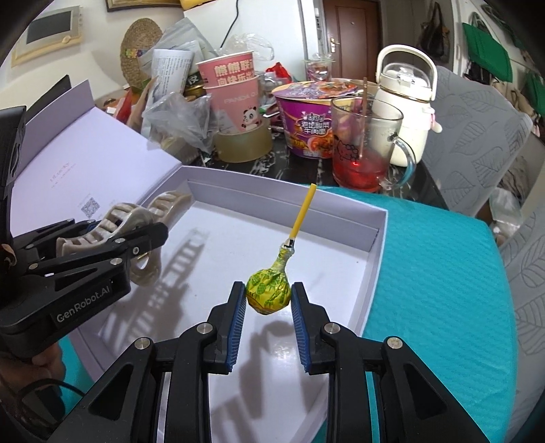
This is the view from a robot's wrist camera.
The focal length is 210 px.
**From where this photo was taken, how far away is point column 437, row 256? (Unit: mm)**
161 millimetres.

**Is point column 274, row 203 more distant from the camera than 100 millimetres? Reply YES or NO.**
YES.

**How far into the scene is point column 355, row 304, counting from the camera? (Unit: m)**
0.150 metres.

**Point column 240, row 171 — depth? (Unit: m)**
0.315 metres.

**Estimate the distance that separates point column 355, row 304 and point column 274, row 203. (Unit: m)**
0.116 metres.

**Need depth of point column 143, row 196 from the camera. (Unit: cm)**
19.0 centimetres.

